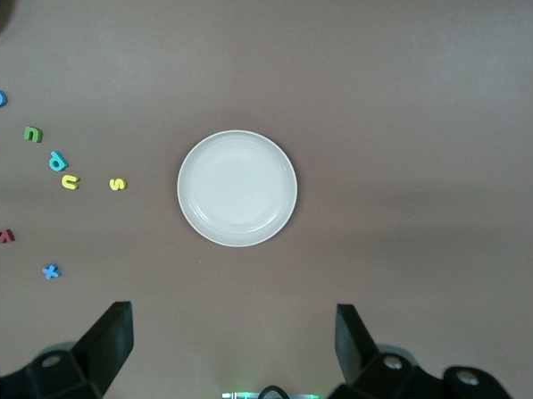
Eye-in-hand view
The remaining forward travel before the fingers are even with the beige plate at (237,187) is 0.433 m.
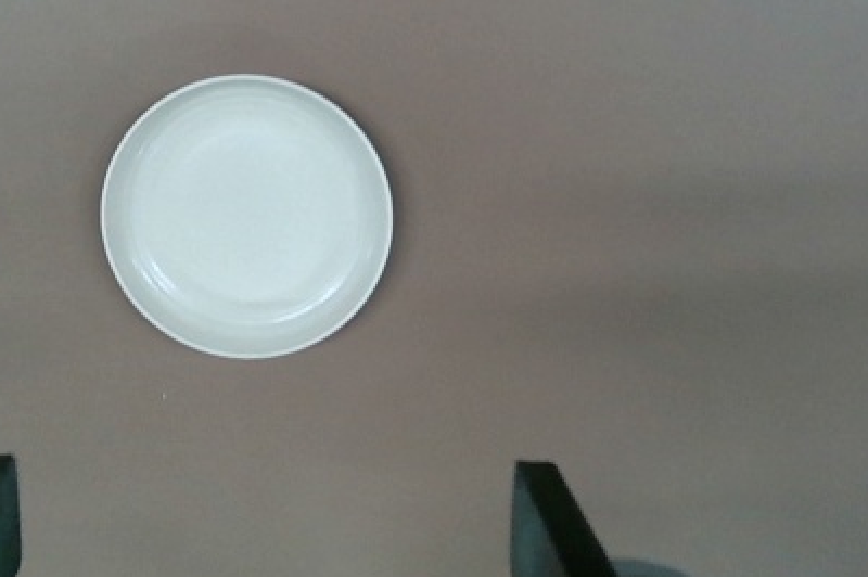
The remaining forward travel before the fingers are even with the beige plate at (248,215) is 0.429 m.
